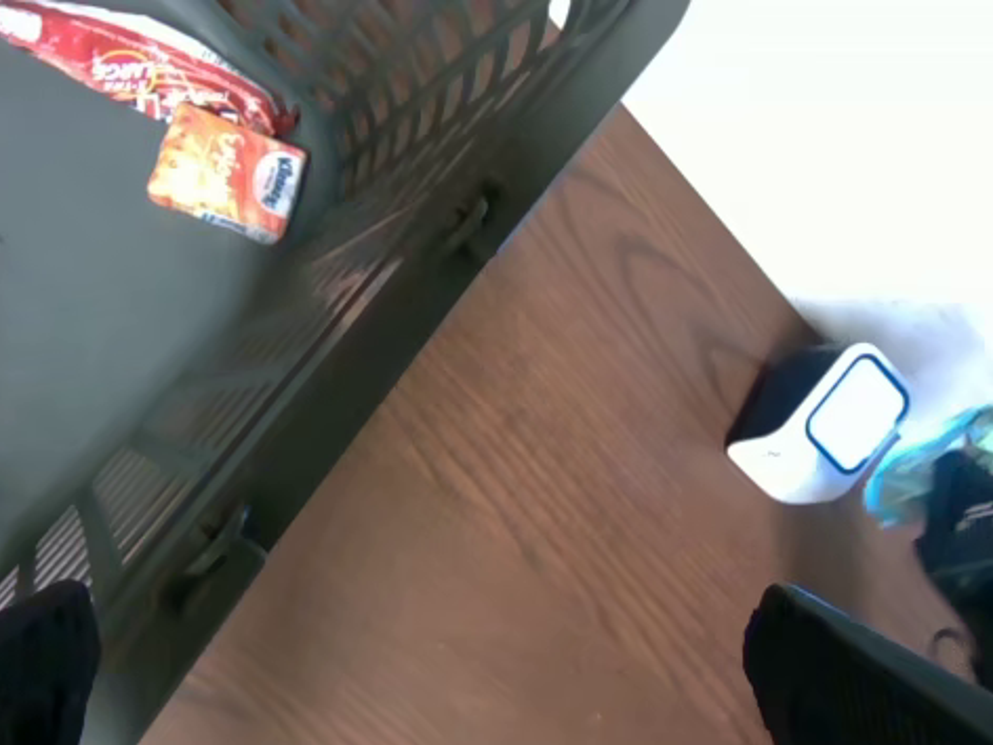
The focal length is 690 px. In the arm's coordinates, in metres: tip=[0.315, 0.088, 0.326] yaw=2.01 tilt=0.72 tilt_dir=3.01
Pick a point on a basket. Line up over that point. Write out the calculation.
Basket: pixel (64, 381)
Where the gripper would land: (170, 505)
Gap right in the picture: about -0.058 m
Gap up in the picture: about 0.065 m
Picture right, in the arm's axes = (cos(yaw), sin(yaw)) = (cos(2.01), sin(2.01)) = (-0.425, 0.905)
Picture up, in the arm's axes = (-sin(yaw), cos(yaw)) = (-0.905, -0.425)
Move = gap right * picture right + gap up * picture up = -0.058 * (-0.425, 0.905) + 0.065 * (-0.905, -0.425) = (-0.034, -0.080) m
Target = tip + move = (0.315, 0.088) + (-0.034, -0.080) = (0.281, 0.008) m
Distance to move = sqrt((-0.034)^2 + (-0.080)^2) = 0.087 m
Lined up before moving (within 0.02 m)? 0.087 >= 0.02, so no
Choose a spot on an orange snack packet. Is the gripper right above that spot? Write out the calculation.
Orange snack packet: pixel (228, 175)
Where the gripper would land: (170, 505)
Gap right in the picture: about 0.014 m
Gap up in the picture: about 0.177 m
Picture right, in the arm's axes = (cos(yaw), sin(yaw)) = (cos(2.01), sin(2.01)) = (-0.425, 0.905)
Picture up, in the arm's axes = (-sin(yaw), cos(yaw)) = (-0.905, -0.425)
Move = gap right * picture right + gap up * picture up = 0.014 * (-0.425, 0.905) + 0.177 * (-0.905, -0.425) = (-0.166, -0.063) m
Target = tip + move = (0.315, 0.088) + (-0.166, -0.063) = (0.149, 0.025) m
Distance to move = sqrt((-0.166)^2 + (-0.063)^2) = 0.178 m
Lined up (within 0.02 m)? 0.178 >= 0.02, so no
